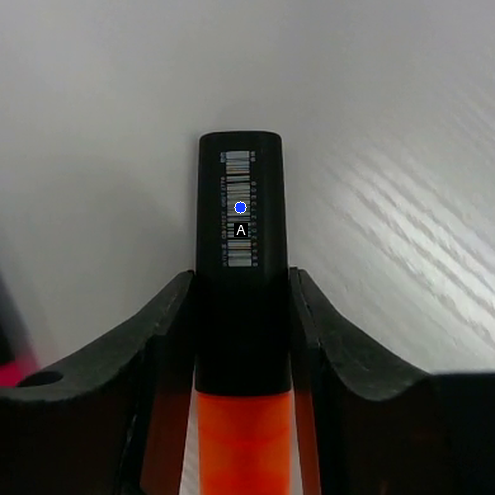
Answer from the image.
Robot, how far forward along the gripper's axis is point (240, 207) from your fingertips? 0.4 in more.
